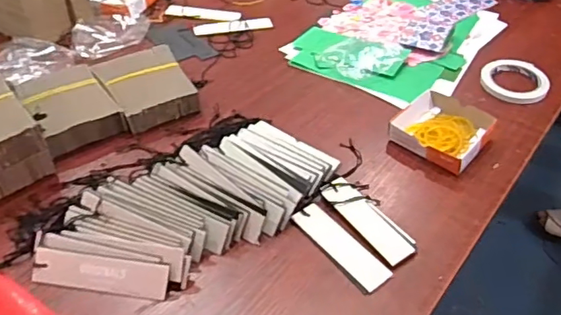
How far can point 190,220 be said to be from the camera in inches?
22.46

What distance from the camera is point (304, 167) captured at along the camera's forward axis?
2.065 ft

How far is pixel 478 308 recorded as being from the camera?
4.164 feet

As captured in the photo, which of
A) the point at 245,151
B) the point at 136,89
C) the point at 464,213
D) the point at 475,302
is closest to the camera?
the point at 464,213

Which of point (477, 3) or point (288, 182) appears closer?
point (288, 182)

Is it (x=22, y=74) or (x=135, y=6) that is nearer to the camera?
(x=22, y=74)

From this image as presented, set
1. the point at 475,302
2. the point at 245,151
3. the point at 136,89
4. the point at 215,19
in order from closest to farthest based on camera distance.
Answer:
the point at 245,151 < the point at 136,89 < the point at 215,19 < the point at 475,302

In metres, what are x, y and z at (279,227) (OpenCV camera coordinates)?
(0.002, 0.074, 0.580)

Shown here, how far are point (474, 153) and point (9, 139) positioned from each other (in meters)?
0.516

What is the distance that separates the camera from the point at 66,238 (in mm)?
566

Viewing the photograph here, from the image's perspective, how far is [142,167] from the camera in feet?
2.173

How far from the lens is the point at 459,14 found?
3.056 ft

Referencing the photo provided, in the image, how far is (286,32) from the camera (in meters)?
0.899

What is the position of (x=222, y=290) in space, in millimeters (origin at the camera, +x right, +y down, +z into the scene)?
(-52, 129, 542)

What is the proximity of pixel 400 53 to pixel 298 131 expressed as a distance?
0.246 meters

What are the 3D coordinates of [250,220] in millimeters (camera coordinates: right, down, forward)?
(-28, 65, 571)

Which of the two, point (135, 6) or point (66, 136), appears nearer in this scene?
point (66, 136)

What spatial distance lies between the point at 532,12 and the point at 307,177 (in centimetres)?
65.8

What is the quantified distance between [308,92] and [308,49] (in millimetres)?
113

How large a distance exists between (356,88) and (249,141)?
20.0cm

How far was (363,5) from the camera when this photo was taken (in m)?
0.958

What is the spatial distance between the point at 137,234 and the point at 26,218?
0.437ft

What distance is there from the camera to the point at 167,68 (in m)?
0.767
